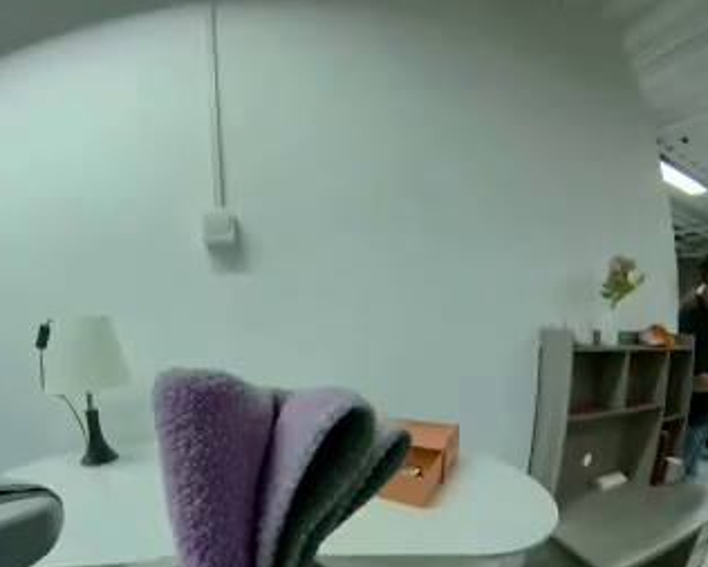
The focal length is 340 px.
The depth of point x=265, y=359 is 90 cm.
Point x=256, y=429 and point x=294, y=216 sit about 93 cm from each other.
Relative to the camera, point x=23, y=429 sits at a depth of 65 cm.
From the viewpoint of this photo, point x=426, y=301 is 104 cm away.
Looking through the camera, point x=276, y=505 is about 7 cm away.
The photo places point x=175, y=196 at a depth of 89 cm.
